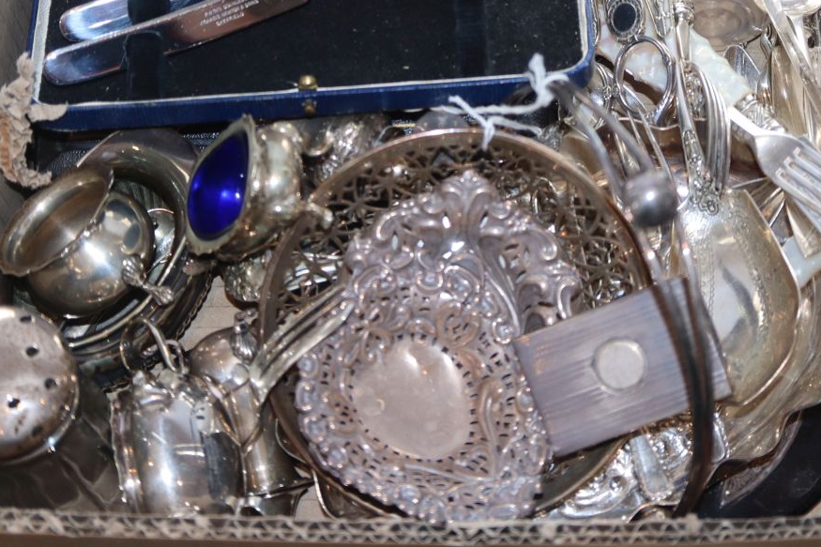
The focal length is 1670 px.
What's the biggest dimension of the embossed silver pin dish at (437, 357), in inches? 4.2in
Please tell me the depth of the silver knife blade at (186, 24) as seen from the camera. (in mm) 560mm
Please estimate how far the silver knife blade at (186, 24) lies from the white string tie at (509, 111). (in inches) 4.6in
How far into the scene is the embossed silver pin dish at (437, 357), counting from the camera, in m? 0.518m
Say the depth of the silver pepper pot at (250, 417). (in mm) 529mm
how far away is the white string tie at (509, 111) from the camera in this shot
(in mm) 523mm
